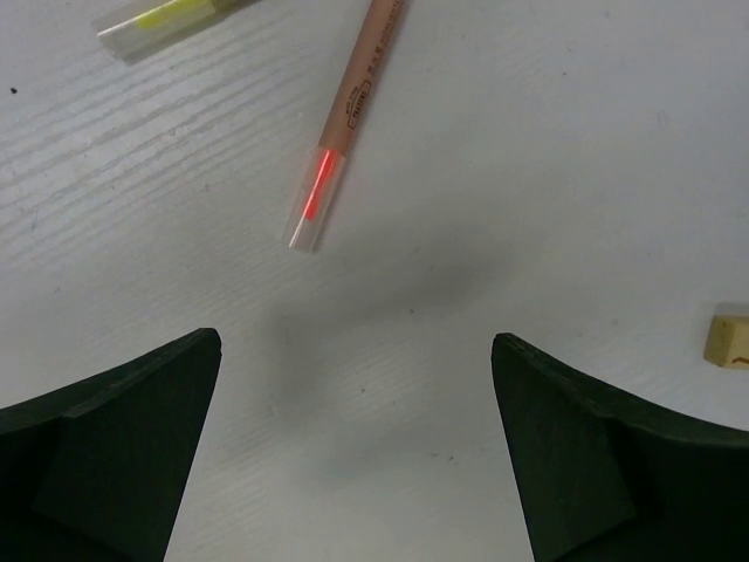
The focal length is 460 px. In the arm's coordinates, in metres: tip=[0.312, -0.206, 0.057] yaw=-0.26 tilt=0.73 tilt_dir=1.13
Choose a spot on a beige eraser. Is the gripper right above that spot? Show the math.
Beige eraser: at (728, 337)
Spot straight below the gripper: (342, 314)
Error right in the image ≈ 0.170 m
Error up in the image ≈ -0.013 m
Image right, in the arm's axes = (cos(yaw), sin(yaw)) = (cos(-0.26), sin(-0.26)) = (0.966, -0.257)
Image up, in the arm's axes = (-sin(yaw), cos(yaw)) = (0.257, 0.966)
Move = error right × image right + error up × image up = 0.170 × (0.966, -0.257) + (-0.013) × (0.257, 0.966) = (0.161, -0.056) m
New position = tip + move = (0.312, -0.206) + (0.161, -0.056) = (0.473, -0.262) m
Distance to move = √(0.161² + (-0.056)²) = 0.170 m
Lined up (within 0.02 m)? 0.170 ≥ 0.02, so no
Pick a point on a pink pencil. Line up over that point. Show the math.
Pink pencil: at (357, 94)
Spot straight below the gripper: (342, 314)
Error right in the image ≈ 0.005 m
Error up in the image ≈ 0.083 m
Image right, in the arm's axes = (cos(yaw), sin(yaw)) = (cos(-0.26), sin(-0.26)) = (0.966, -0.257)
Image up, in the arm's axes = (-sin(yaw), cos(yaw)) = (0.257, 0.966)
Move = error right × image right + error up × image up = 0.005 × (0.966, -0.257) + 0.083 × (0.257, 0.966) = (0.026, 0.079) m
New position = tip + move = (0.312, -0.206) + (0.026, 0.079) = (0.338, -0.127) m
Distance to move = √(0.026² + 0.079²) = 0.083 m
Already lined up (within 0.02 m)? 0.083 ≥ 0.02, so no
